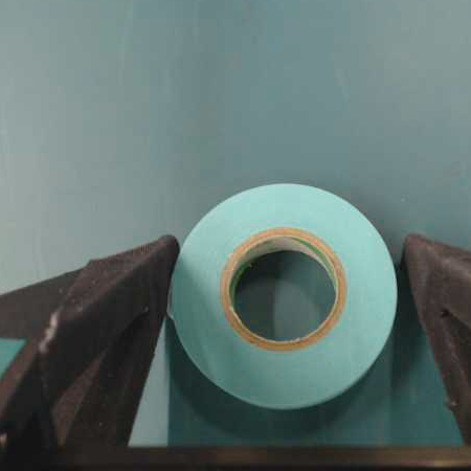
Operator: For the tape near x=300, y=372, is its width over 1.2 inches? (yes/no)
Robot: Yes
